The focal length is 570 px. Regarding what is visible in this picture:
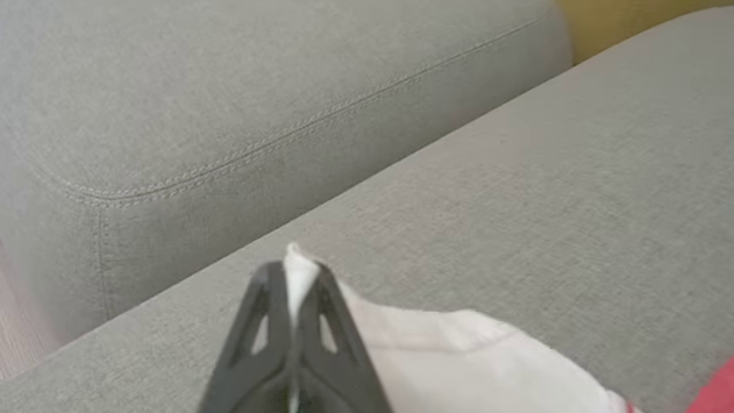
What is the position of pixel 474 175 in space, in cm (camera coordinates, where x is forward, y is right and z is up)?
(33.7, 6.0, 1.7)

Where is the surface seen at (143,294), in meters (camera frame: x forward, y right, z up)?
(0.378, -0.155, -0.062)

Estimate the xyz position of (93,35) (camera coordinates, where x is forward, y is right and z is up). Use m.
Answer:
(0.455, -0.227, 0.144)

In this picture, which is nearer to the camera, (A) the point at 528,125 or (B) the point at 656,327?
(B) the point at 656,327

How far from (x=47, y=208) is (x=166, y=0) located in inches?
8.83

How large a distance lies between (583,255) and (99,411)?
0.735 ft

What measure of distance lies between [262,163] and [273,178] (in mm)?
14

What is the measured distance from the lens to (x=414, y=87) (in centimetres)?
49.1

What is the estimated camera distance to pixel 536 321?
0.246 m

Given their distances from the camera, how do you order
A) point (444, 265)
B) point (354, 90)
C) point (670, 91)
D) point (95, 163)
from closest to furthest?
point (444, 265), point (95, 163), point (670, 91), point (354, 90)

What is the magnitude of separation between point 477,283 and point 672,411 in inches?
3.43

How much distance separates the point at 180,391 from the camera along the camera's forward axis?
216 millimetres

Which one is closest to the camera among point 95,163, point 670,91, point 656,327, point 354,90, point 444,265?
point 656,327

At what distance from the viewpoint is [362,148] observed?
0.460 m

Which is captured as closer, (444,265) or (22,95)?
(444,265)

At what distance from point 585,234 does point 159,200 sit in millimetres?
258

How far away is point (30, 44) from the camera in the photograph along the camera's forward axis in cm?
45.5

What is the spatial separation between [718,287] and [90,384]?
0.897ft

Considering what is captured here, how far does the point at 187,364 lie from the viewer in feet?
0.746

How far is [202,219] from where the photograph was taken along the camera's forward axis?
1.263 feet

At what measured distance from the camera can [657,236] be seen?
28.9 centimetres

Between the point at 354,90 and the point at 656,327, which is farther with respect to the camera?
the point at 354,90

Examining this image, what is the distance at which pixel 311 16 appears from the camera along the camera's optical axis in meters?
0.494
